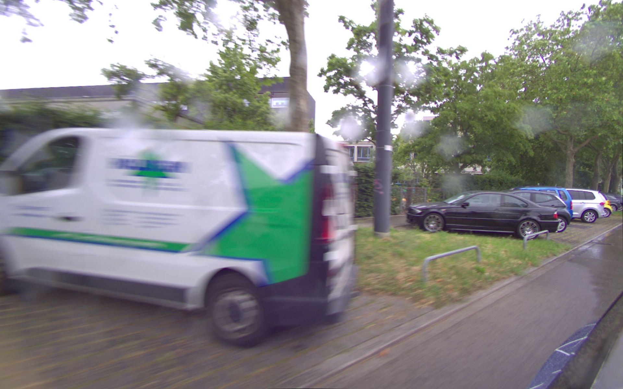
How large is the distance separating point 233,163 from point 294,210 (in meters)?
0.70

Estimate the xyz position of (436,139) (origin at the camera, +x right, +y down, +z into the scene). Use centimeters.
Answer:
(767, -290, 1905)

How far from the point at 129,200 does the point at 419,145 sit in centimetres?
1856

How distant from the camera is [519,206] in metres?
9.75

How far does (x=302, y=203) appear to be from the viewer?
8.94ft

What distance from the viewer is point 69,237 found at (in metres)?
3.36

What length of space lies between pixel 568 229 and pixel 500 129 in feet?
23.5

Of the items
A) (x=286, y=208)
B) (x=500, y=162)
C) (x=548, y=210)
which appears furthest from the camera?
(x=500, y=162)

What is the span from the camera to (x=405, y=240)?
7.31m

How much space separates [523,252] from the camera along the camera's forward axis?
6.92 m

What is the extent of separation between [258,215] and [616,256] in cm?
907

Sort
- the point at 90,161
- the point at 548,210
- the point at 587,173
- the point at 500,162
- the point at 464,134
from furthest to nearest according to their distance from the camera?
1. the point at 587,173
2. the point at 500,162
3. the point at 464,134
4. the point at 548,210
5. the point at 90,161

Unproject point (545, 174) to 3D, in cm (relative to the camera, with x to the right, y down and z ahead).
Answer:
(2438, -156, 3293)

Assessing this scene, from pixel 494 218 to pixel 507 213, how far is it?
36 cm

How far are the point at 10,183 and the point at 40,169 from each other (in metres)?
0.33

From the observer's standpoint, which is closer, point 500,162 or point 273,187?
point 273,187

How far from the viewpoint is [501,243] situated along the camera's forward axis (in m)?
7.89

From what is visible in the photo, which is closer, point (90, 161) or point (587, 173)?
point (90, 161)

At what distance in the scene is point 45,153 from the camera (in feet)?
11.3

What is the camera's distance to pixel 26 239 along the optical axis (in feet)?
11.4

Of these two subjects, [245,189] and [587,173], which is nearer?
[245,189]

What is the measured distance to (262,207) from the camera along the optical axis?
2812 millimetres

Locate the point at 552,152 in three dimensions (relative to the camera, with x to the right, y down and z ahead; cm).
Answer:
(2492, -380, 3276)
